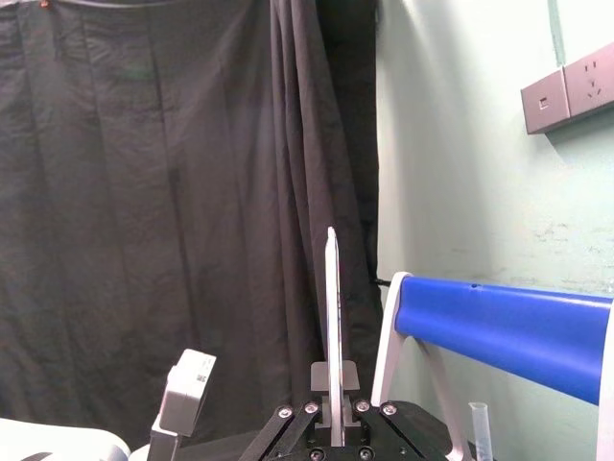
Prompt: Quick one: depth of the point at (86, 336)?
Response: Depth: 111.6 cm.

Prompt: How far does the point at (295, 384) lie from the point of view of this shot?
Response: About 100.1 cm.

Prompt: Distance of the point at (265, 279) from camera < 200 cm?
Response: yes

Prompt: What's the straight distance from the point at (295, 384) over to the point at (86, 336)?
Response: 64.3 cm or so.

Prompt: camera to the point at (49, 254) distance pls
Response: Estimated at 111.3 cm.

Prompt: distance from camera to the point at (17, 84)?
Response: 112.8 cm or so.

